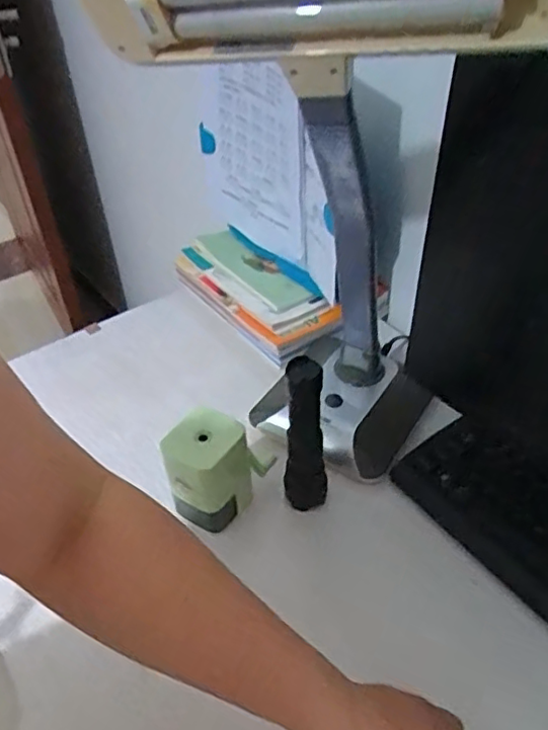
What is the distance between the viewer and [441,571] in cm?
57.3

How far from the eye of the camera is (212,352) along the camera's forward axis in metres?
0.813

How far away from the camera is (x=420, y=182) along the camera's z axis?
2.157ft

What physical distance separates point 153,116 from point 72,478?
84.1 centimetres

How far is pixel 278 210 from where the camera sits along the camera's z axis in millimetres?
797

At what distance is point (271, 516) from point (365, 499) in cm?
9.6

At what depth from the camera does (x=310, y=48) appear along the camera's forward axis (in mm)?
382

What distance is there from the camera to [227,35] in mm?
399

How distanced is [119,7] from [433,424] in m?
0.466

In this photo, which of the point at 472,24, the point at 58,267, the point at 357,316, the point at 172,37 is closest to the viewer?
the point at 472,24

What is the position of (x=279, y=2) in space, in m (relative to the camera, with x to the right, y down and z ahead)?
(0.003, -0.212, 0.361)

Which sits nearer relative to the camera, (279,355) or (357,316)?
(357,316)

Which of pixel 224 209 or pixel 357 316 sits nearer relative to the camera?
pixel 357 316

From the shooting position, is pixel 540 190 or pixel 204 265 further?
pixel 204 265

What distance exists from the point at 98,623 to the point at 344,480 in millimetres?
330

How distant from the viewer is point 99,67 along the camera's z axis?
3.973 ft

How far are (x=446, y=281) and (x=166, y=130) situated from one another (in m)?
0.523

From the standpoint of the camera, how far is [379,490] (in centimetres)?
64.0

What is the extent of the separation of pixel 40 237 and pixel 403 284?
1007 millimetres

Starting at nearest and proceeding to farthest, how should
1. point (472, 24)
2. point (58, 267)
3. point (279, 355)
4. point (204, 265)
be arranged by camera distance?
1. point (472, 24)
2. point (279, 355)
3. point (204, 265)
4. point (58, 267)

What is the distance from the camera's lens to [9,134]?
1307 mm

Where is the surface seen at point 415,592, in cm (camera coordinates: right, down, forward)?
(12.7, 20.3, 56.3)

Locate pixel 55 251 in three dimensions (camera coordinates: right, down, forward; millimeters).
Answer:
(-514, -267, 1478)
